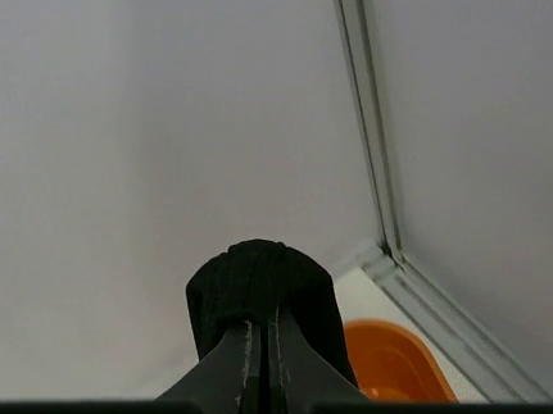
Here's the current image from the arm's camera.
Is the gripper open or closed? Closed, or nearly so.
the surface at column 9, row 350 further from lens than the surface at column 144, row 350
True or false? false
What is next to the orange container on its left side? A dark piece of cloth is just to the left of the orange container.
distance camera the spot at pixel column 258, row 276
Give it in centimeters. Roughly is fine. approximately 13 centimetres
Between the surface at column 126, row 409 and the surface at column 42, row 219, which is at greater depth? the surface at column 42, row 219
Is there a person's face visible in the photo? No, there is no face in view.
